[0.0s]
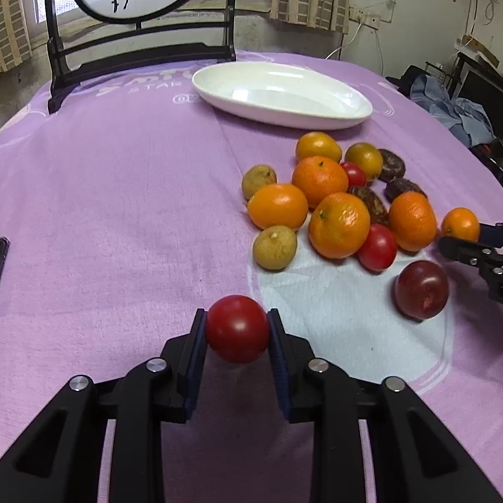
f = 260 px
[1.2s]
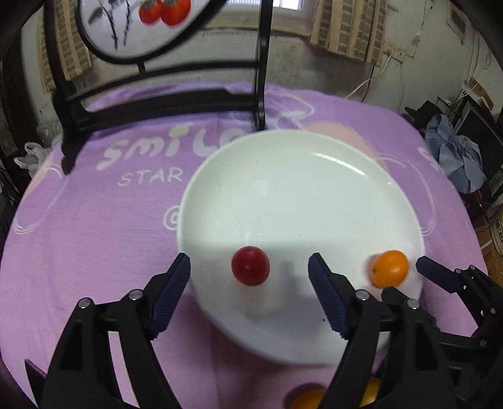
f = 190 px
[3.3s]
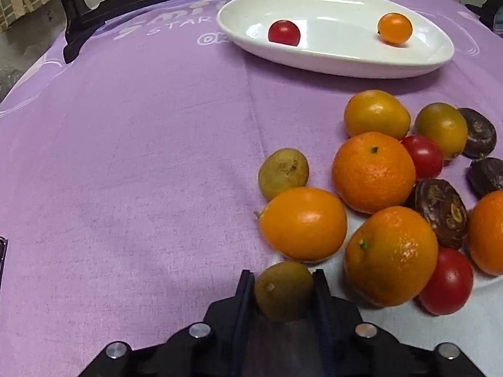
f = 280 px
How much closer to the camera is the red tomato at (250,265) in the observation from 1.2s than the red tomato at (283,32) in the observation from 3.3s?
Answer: 7.3 centimeters
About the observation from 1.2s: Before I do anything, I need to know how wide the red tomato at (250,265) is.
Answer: 2.9 centimeters
